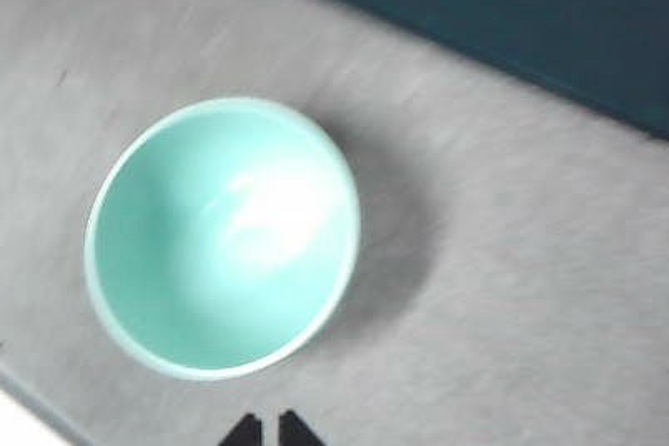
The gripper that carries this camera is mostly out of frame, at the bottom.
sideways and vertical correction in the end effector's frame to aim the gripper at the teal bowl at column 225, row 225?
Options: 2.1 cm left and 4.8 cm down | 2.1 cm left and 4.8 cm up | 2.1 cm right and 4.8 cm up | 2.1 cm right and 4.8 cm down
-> 2.1 cm left and 4.8 cm down
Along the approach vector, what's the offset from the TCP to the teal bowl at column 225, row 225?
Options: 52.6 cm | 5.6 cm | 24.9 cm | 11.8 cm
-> 24.9 cm
